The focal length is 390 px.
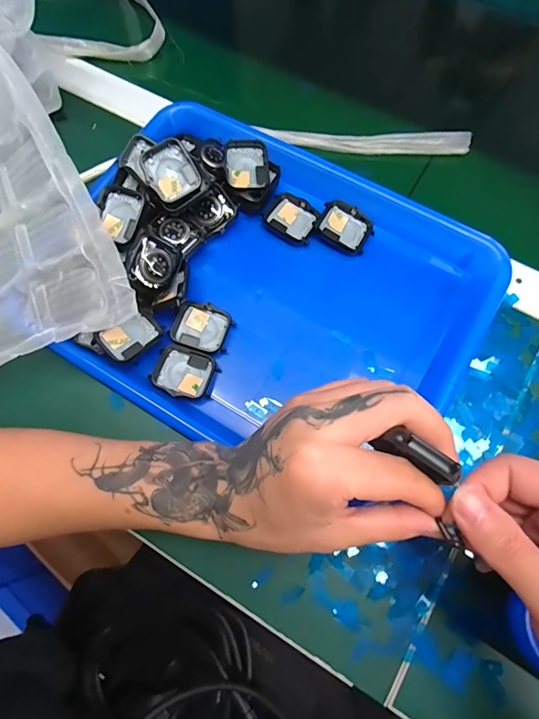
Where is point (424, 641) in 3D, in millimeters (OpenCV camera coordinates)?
(102, 186, 259)

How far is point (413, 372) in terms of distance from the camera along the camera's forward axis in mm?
308

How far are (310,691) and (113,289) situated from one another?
13.72 inches

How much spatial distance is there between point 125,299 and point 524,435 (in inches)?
12.30

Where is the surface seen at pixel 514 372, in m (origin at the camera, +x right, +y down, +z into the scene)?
(0.192, 0.010, 0.307)

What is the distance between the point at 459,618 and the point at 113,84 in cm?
58.0

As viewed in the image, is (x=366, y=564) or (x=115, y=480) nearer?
(x=115, y=480)

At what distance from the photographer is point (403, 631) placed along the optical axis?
0.261 metres

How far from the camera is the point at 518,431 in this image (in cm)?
29.5

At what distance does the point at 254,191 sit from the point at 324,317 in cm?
12.5

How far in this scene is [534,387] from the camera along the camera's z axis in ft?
0.998

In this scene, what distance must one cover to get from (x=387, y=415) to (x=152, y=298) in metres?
0.205

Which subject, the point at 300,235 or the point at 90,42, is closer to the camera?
the point at 300,235

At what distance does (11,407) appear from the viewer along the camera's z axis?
314mm

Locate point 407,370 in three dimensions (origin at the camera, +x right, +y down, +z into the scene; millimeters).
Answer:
(109, 8, 309)

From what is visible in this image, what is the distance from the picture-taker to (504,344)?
31.3cm

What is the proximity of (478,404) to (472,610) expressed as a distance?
0.142 meters

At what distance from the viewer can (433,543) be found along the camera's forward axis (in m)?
0.274

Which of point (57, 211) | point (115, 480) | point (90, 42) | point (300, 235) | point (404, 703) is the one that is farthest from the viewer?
point (90, 42)

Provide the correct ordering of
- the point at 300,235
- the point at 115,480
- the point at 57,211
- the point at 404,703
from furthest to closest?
1. the point at 300,235
2. the point at 57,211
3. the point at 404,703
4. the point at 115,480

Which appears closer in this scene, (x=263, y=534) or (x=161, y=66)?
(x=263, y=534)

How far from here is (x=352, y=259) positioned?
332 mm

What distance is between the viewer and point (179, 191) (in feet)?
1.033
